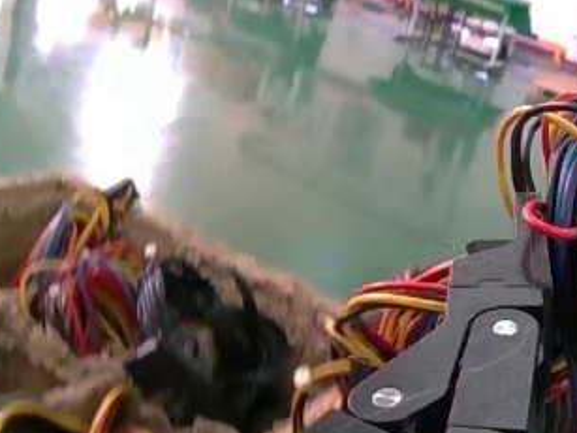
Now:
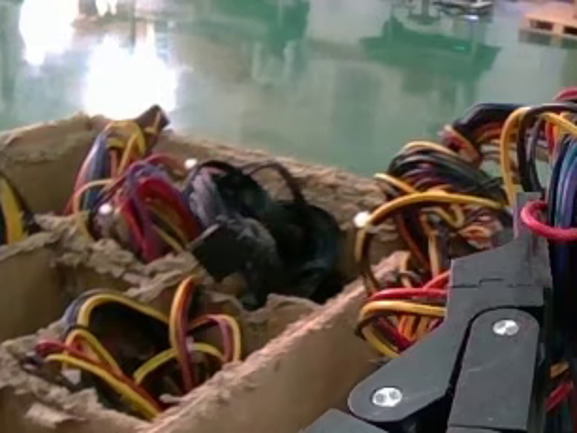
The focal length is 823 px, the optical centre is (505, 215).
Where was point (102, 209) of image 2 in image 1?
[49, 290]
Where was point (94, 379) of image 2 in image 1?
out of view
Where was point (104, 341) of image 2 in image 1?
out of view
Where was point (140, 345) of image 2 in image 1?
out of view
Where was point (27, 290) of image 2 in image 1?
out of view
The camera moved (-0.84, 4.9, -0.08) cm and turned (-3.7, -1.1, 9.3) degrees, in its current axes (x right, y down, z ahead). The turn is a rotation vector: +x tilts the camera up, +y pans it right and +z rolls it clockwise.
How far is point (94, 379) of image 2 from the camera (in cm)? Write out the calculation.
Match in image 1: out of view, so can't triangulate
Depth ≈ 29.0 cm
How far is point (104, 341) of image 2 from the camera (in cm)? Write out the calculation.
Match in image 1: out of view, so can't triangulate
Depth ≈ 31.6 cm
